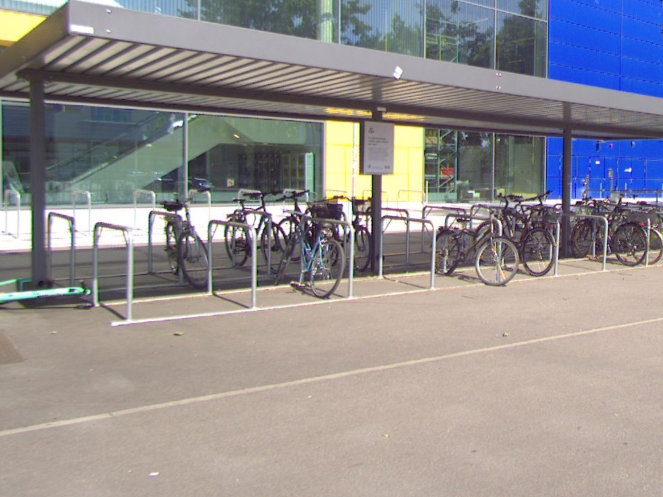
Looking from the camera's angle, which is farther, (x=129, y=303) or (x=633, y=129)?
(x=633, y=129)

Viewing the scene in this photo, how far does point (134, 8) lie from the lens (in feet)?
19.0

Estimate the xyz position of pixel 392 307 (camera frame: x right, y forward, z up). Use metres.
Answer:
(0.66, 7.49, -0.60)

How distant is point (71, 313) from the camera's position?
737 cm

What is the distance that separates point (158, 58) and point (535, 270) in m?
6.23

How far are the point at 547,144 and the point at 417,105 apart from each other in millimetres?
22908

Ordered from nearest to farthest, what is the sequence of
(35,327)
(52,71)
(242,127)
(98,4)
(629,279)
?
(98,4), (35,327), (52,71), (629,279), (242,127)

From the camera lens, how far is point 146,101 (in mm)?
10898

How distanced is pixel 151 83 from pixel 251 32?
7.74 ft

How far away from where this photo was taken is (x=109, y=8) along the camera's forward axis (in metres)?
5.72

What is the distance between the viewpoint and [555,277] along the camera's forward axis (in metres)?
9.81

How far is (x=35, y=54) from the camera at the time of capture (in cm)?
671

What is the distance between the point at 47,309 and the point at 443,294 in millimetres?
4152

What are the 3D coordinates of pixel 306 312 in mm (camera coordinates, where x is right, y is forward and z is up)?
(-220, 7340, -616)

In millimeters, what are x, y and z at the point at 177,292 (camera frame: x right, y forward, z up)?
(-1728, 8665, -478)

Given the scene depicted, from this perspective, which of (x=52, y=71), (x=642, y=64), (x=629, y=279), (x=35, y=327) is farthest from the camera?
(x=642, y=64)

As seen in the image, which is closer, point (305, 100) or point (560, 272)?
point (305, 100)

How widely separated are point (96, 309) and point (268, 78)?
310 cm

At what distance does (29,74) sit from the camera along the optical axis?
7725 millimetres

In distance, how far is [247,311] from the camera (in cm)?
736

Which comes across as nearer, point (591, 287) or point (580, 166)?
point (591, 287)

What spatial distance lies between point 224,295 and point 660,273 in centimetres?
651

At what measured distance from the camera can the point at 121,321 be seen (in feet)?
22.6
